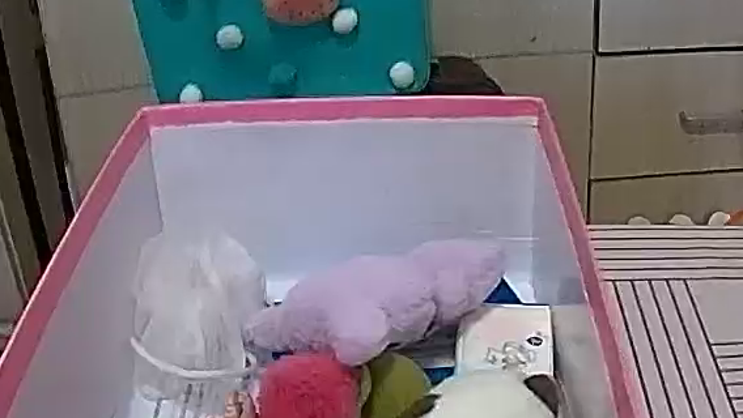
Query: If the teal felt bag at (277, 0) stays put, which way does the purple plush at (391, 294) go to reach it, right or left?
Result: Left.
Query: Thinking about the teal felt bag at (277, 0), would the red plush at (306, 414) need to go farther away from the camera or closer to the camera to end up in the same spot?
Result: Farther.
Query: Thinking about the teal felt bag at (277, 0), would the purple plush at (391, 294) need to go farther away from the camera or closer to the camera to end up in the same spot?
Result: Farther.
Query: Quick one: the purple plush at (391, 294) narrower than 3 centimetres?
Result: No.
